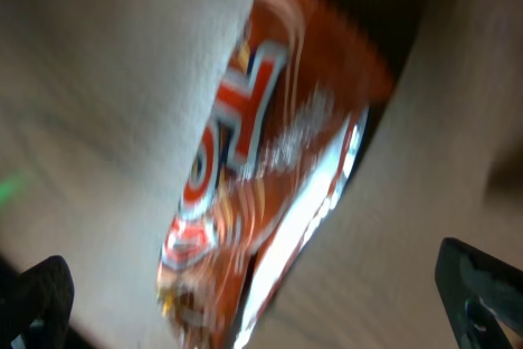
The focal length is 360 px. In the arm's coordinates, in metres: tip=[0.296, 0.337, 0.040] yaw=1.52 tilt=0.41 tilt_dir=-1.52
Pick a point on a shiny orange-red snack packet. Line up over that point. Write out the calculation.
Shiny orange-red snack packet: pixel (305, 79)
Going straight down, the gripper lands at: (275, 222)
Error right in the picture ≈ 0.008 m
Error up in the picture ≈ 0.048 m
Picture right, in the arm's axes = (cos(yaw), sin(yaw)) = (cos(1.52), sin(1.52)) = (0.051, 0.999)
Picture up, in the arm's axes = (-sin(yaw), cos(yaw)) = (-0.999, 0.051)
Move = error right · picture right + error up · picture up = 0.008 · (0.051, 0.999) + 0.048 · (-0.999, 0.051) = (-0.048, 0.010) m
Goal = tip + move = (0.296, 0.337) + (-0.048, 0.010) = (0.248, 0.347) m
Length of the move = √((-0.048)² + 0.010²) = 0.049 m
Already lined up (within 0.02 m)? 0.049 ≥ 0.02, so no
